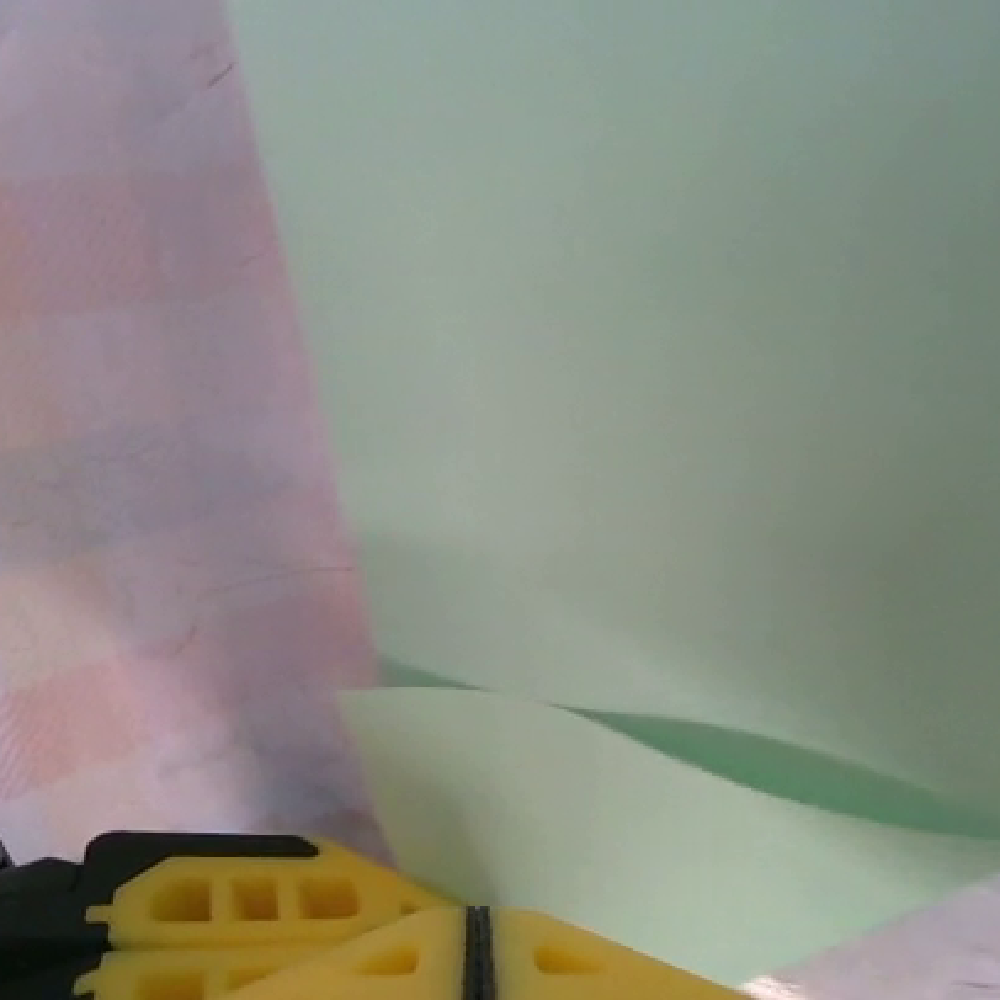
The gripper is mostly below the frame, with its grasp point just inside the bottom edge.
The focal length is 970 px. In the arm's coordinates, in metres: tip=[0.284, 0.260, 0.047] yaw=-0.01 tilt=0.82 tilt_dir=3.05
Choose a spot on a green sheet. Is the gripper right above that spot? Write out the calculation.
Green sheet: pixel (713, 309)
Where the gripper would land: (718, 793)
Error right in the image ≈ -0.006 m
Error up in the image ≈ 0.057 m
Image right, in the arm's axes = (cos(yaw), sin(yaw)) = (cos(-0.01), sin(-0.01)) = (1.000, -0.010)
Image up, in the arm's axes = (-sin(yaw), cos(yaw)) = (0.010, 1.000)
Move = error right × image right + error up × image up = -0.006 × (1.000, -0.010) + 0.057 × (0.010, 1.000) = (-0.005, 0.057) m
New position = tip + move = (0.284, 0.260) + (-0.005, 0.057) = (0.279, 0.317) m
Distance to move = √((-0.005)² + 0.057²) = 0.057 m
Lined up (within 0.02 m)? 0.057 ≥ 0.02, so no
